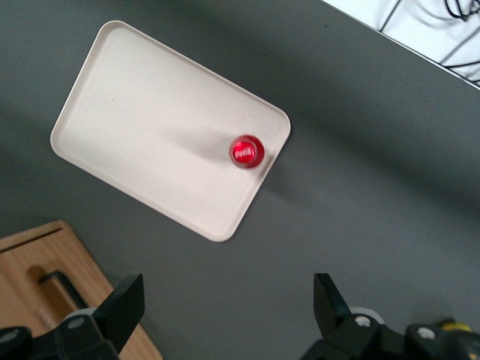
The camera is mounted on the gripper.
Q: The tray at pixel 148,121 length? Roughly is fine.
A: About 384 millimeters, I think.
Q: What's the depth to the tray at pixel 148,121? Roughly is fine.
A: Approximately 523 millimeters.
Q: Can you estimate how wide the tray at pixel 148,121 actually is? Roughly is fine.
A: About 270 millimeters, judging by the image.
